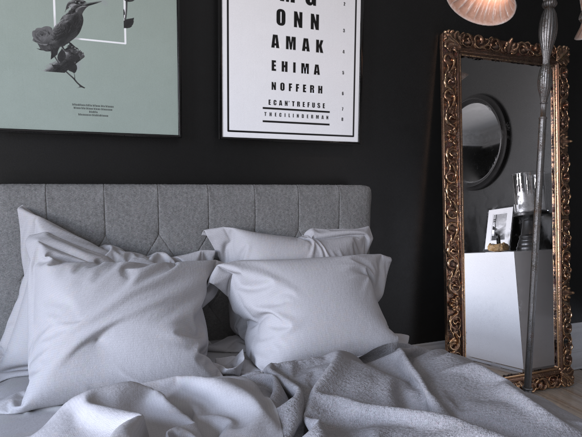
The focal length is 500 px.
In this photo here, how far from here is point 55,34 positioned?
2.17m

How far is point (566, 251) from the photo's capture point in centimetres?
327

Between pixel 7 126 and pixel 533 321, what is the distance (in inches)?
102

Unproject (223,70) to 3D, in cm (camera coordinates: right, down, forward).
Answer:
(-33, -77, 245)

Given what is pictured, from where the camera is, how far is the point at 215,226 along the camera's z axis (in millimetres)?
2387

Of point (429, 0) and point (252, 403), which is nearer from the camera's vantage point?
point (252, 403)

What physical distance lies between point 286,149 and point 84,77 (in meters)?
1.02

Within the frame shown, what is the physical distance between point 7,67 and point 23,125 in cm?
24

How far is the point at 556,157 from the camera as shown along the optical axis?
323cm

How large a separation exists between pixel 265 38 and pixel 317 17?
32 cm

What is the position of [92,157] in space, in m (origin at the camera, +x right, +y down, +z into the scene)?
(-0.91, -0.32, 2.32)

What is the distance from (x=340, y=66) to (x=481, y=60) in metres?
0.96

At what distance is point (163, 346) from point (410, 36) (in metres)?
2.19

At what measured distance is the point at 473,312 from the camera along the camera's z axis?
3.02 meters

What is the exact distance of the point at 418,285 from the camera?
3.06 meters

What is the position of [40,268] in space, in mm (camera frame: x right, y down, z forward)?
(-919, 146, 1849)

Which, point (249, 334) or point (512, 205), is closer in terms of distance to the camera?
point (249, 334)

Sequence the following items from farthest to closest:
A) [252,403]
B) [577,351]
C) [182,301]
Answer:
1. [577,351]
2. [182,301]
3. [252,403]

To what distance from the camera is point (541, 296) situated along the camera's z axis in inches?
127

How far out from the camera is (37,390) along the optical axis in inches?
62.4

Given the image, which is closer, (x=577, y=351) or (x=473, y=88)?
(x=473, y=88)

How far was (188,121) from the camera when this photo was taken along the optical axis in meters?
2.46

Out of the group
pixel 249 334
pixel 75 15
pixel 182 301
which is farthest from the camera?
pixel 75 15
